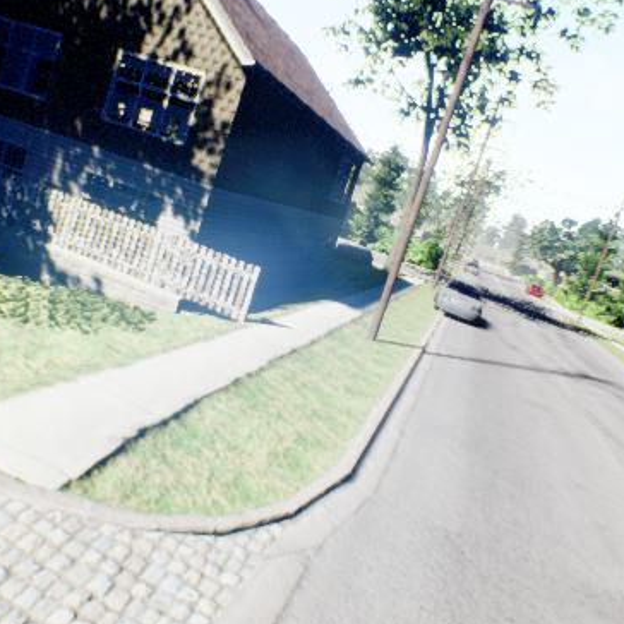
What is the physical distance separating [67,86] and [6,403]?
42.8ft

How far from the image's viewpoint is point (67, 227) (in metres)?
13.0

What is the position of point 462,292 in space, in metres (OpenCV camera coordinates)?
(6.71, -1.02, 24.68)

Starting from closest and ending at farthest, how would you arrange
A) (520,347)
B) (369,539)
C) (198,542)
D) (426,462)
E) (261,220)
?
(198,542) < (369,539) < (426,462) < (261,220) < (520,347)

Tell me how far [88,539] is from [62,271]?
32.8 ft

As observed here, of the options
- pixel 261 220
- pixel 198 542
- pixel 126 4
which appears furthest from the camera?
pixel 261 220

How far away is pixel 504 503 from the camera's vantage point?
769 centimetres

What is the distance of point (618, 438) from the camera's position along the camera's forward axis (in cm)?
1318

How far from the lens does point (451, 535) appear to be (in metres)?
6.39

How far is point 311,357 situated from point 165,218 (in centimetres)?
671

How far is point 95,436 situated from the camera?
568cm

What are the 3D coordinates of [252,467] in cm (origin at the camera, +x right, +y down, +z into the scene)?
(-64, 162, 614)

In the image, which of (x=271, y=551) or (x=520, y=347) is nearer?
(x=271, y=551)

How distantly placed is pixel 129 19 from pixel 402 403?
505 inches

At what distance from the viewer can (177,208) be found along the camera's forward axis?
14826 mm

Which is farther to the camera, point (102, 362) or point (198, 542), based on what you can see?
point (102, 362)

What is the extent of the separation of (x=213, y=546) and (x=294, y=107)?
50.1ft

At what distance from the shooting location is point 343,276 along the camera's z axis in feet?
94.7

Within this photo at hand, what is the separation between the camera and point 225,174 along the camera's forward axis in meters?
14.9

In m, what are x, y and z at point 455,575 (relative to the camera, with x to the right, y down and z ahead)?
(1.38, 2.49, 5.66)

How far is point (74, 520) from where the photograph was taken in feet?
14.9

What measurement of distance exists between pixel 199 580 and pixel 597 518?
6.25 meters

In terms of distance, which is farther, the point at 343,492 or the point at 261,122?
the point at 261,122
